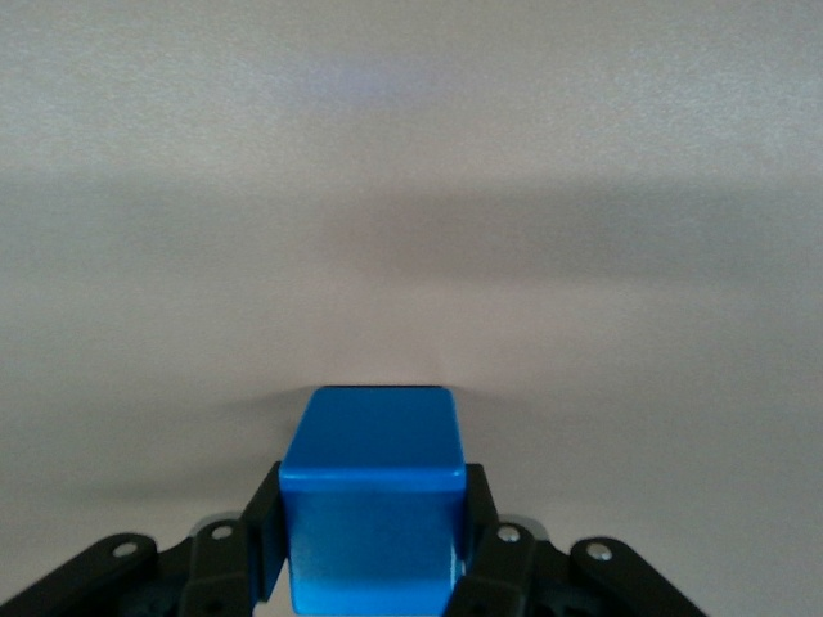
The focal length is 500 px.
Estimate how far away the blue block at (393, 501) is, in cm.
13.1
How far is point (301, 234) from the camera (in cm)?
15.8
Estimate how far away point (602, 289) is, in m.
0.166
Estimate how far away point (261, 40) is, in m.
0.141
